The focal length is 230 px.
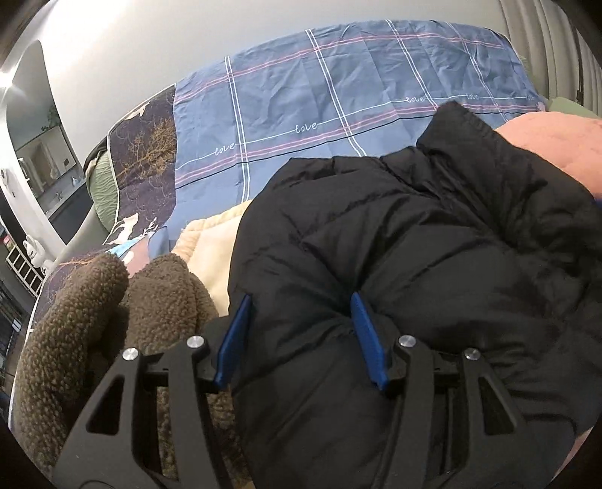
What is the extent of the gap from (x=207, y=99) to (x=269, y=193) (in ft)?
2.294

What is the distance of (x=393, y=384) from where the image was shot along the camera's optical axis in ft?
0.188

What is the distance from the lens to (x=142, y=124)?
2.229ft

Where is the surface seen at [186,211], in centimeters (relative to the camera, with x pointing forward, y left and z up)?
(52.2, 28.8, 7.2)

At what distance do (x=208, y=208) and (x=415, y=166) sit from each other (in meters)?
0.448

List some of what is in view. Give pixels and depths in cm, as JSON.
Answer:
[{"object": "blue plaid sheet", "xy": [320, 106], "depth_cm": 60.2}]

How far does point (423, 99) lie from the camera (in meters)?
0.551

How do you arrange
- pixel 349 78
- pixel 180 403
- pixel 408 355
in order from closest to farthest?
1. pixel 180 403
2. pixel 408 355
3. pixel 349 78

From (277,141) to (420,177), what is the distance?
1.728ft

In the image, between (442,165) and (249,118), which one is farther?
(249,118)

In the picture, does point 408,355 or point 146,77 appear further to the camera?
point 146,77

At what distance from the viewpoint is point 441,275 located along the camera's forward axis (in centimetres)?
10.8

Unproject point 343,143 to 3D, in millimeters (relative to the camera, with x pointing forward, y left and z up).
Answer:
(571, -110, 257)

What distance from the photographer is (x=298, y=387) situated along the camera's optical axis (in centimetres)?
8.4

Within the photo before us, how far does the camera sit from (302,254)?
0.438 feet

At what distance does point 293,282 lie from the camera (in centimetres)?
11.8

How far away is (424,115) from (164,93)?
934 mm

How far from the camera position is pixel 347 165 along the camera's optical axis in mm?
194
